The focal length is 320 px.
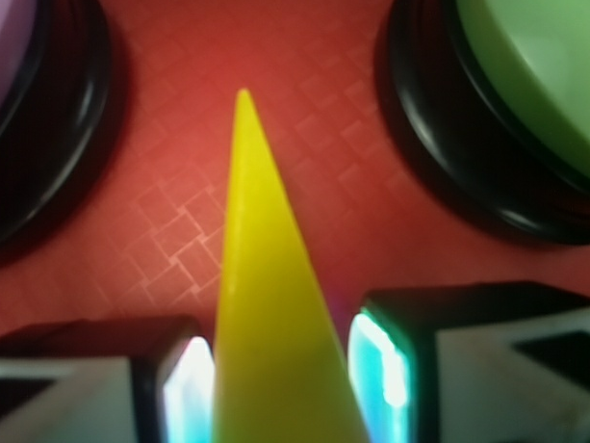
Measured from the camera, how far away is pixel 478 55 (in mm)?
56

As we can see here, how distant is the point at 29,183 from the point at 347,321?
0.07 metres

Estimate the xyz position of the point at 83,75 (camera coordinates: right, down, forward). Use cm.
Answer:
(-4.4, -3.0, 6.2)

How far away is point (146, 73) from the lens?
0.258 ft

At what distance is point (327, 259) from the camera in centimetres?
7.4

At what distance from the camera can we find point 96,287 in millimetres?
70

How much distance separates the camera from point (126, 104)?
0.08 meters

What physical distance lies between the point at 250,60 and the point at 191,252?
0.05m

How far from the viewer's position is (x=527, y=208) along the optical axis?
0.07m

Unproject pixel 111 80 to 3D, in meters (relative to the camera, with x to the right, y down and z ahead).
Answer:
(-0.040, -0.031, 0.066)

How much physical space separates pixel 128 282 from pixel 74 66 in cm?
4.7

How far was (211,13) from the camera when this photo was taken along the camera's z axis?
0.08 meters

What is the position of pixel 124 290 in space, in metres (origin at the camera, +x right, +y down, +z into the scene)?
(-0.039, 0.016, 0.070)

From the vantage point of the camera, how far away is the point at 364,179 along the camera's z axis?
7.8 cm

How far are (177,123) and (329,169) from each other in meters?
0.04

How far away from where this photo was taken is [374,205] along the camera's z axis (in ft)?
0.25

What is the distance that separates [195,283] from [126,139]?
39 mm
